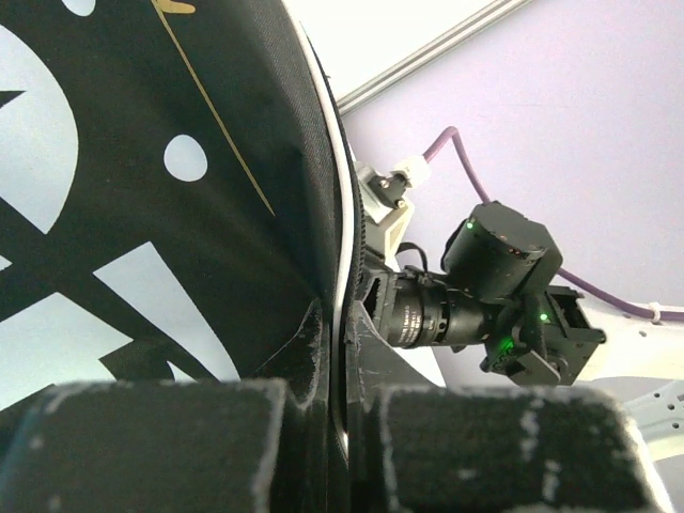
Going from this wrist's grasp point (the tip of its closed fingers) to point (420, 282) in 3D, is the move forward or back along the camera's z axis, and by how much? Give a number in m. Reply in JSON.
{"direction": "forward", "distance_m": 0.148}

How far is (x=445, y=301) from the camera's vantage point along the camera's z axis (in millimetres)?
298

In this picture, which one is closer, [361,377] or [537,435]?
[537,435]

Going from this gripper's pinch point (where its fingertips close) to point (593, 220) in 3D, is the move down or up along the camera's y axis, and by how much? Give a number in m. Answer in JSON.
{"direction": "up", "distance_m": 0.079}

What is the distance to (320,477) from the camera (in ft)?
0.202

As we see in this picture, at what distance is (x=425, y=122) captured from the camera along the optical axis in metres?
0.911

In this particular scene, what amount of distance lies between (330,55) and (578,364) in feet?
2.416

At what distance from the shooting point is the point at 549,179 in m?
0.799

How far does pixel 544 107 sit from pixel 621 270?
346mm

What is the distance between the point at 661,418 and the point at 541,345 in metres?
0.241

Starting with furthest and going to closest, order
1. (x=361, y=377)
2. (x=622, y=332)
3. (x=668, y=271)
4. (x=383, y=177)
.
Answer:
(x=668, y=271) > (x=622, y=332) > (x=383, y=177) > (x=361, y=377)

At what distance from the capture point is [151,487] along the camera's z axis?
28 mm

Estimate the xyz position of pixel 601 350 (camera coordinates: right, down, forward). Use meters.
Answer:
(0.201, 0.076, 0.320)

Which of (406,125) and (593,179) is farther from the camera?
(406,125)

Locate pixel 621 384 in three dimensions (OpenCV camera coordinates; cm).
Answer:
(45.7, 21.6, 67.2)

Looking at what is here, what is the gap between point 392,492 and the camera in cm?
3.0

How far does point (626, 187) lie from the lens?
74.4 centimetres

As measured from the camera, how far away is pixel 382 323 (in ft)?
0.852

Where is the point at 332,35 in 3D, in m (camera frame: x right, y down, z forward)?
(-0.023, -0.412, 0.779)

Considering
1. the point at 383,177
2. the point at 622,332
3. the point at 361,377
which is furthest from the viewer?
the point at 622,332

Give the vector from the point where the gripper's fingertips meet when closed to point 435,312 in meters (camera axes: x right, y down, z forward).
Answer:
(0.066, 0.024, 0.143)

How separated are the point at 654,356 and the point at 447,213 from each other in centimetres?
57.4

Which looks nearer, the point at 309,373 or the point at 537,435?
the point at 537,435

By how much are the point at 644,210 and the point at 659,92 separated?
0.212m

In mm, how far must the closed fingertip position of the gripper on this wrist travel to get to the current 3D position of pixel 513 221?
195

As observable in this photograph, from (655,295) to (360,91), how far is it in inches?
28.49

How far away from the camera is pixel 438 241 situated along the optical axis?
880mm
